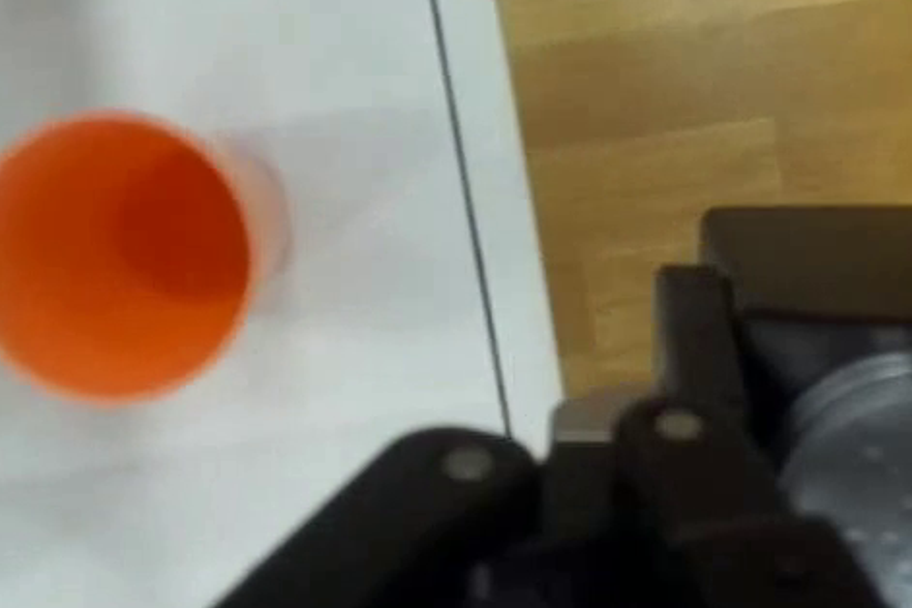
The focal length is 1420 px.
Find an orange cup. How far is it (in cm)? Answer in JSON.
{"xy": [124, 225], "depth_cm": 23.3}
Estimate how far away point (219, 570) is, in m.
0.25
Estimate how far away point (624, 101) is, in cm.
36.0
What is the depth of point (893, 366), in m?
0.14
